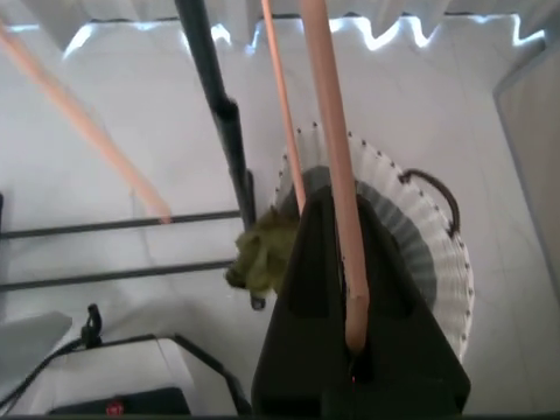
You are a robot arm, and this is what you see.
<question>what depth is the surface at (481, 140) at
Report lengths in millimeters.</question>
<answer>1213 mm.</answer>
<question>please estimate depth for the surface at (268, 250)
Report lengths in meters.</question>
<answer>0.566 m from the camera.</answer>
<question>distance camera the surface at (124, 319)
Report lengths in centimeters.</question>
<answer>It's about 105.4 cm away.</answer>
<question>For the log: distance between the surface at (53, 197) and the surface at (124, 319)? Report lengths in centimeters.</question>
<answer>I'd say 41.3 cm.</answer>
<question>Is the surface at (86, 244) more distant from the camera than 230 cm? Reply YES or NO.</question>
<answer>NO</answer>
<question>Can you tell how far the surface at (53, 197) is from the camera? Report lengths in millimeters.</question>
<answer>It's roughly 1132 mm from the lens.</answer>
